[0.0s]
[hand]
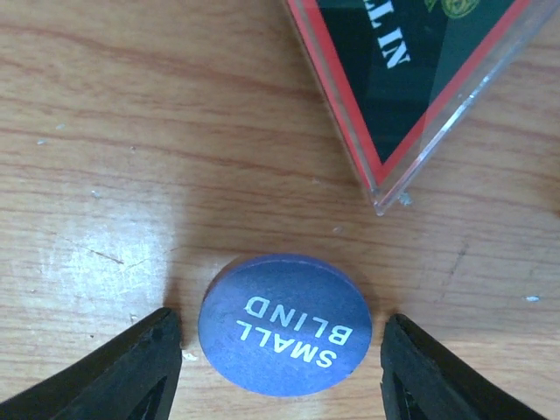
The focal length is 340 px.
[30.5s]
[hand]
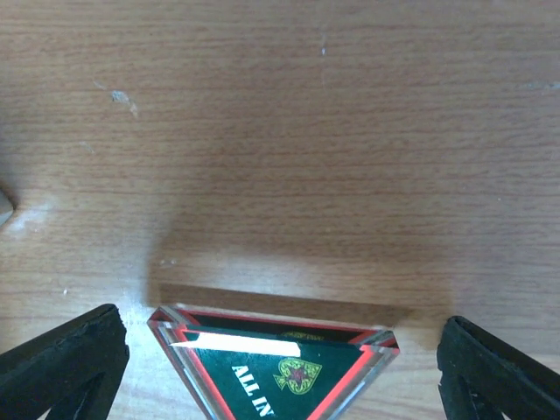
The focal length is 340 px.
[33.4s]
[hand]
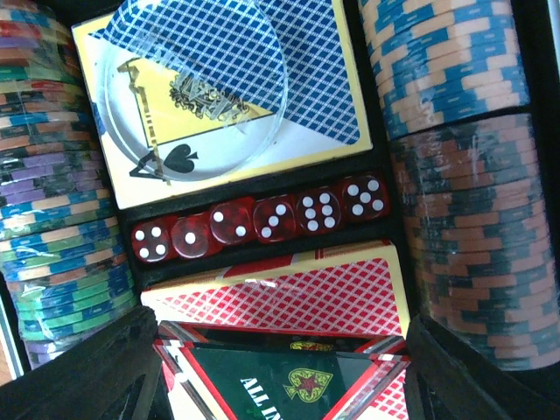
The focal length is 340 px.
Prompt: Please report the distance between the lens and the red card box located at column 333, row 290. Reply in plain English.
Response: Somewhere near 4.4 inches.

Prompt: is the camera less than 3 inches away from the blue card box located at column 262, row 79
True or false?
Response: False.

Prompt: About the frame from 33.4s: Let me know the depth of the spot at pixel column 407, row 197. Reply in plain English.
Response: I'd say 4.1 inches.

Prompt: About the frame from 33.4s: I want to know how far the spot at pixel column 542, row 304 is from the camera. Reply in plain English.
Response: 3.6 inches or so.

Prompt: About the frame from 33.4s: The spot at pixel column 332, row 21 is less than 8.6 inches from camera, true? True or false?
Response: True.

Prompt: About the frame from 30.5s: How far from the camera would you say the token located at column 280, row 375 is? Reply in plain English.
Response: Around 3.9 inches.

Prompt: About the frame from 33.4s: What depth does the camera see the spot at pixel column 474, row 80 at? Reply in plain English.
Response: About 3.4 inches from the camera.

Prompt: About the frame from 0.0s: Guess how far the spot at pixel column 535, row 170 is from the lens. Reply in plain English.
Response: About 3.1 inches from the camera.

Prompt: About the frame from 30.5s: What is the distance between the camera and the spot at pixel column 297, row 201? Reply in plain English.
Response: Its depth is about 3.6 inches.

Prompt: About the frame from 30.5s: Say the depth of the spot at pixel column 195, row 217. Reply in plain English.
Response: Approximately 3.8 inches.

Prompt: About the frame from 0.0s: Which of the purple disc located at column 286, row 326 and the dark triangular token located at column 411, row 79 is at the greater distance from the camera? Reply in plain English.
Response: The more distant is the purple disc.

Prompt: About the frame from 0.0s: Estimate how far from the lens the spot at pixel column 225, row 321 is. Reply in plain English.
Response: Close to 3.5 inches.

